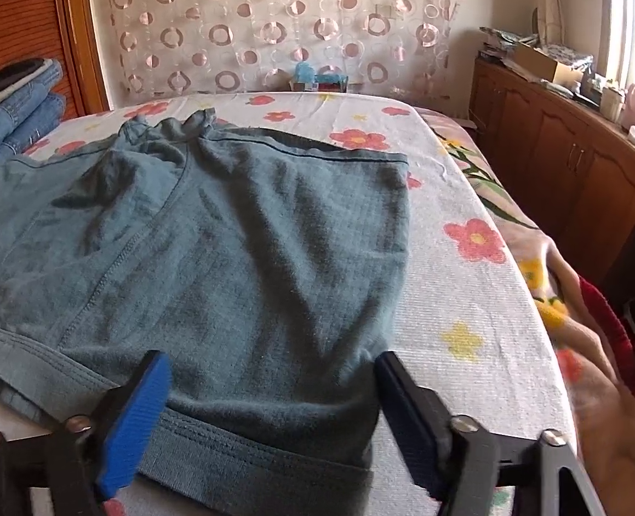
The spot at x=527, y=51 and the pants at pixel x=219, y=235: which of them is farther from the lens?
the spot at x=527, y=51
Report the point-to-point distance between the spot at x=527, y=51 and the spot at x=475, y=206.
168.2 cm
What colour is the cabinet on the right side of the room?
Reddish brown
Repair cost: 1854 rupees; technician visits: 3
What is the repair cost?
1854 rupees
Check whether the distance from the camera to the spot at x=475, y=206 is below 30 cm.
yes
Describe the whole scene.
A gripper reaches toward a garment laid out on a bed with a floral sheet. Folded clothes are stacked on the left, and a patterned curtain hangs behind the bed. On the right are a colourful blanket and a wooden cabinet with assorted items on top.
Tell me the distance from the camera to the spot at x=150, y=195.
17.8 cm
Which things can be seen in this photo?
A garment spread on a bed, a flowered bedsheet, a stack of folded clothes, a patterned curtain, a wooden cabinet with items on top, a blanket and two gripper jaws.
